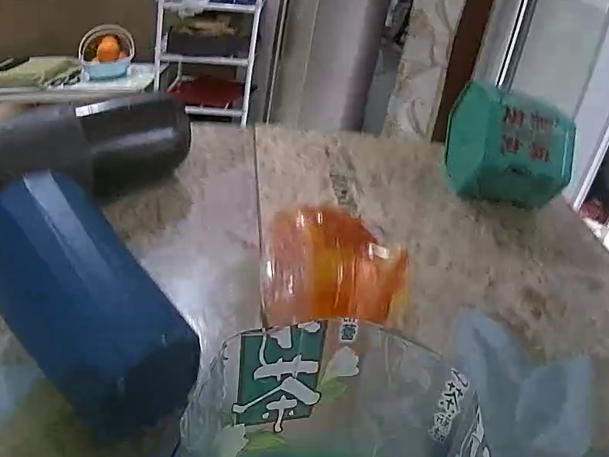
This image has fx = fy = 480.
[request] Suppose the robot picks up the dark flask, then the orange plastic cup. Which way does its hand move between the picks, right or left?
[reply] Right
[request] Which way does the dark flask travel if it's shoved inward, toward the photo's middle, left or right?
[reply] Right
